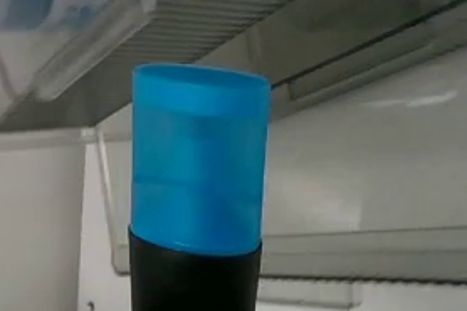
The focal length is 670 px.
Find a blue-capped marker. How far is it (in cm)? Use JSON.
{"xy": [202, 116], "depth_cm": 11.5}
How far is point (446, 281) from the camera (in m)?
0.28
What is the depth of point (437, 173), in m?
0.28
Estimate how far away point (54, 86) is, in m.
0.20
